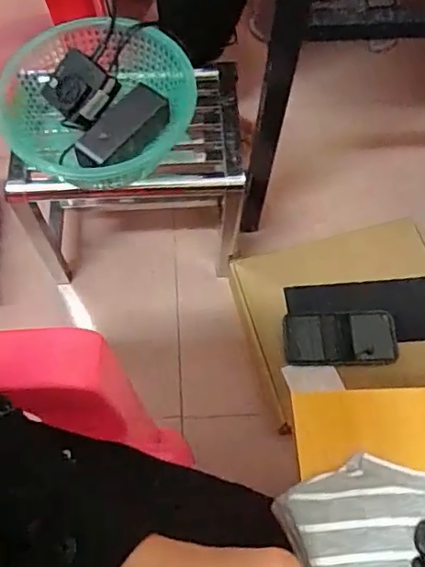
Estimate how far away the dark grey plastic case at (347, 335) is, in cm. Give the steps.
Endpoints: (283, 342), (397, 338)
Actual size ≈ 17.7 cm
Apparent size = √((397 − 283)² + (342 − 338)²) = 114 px
Focal length ≈ 580 px
Depth = focal length × actual size / apparent size = 580 × 17.7 / 114 = 90.1 cm
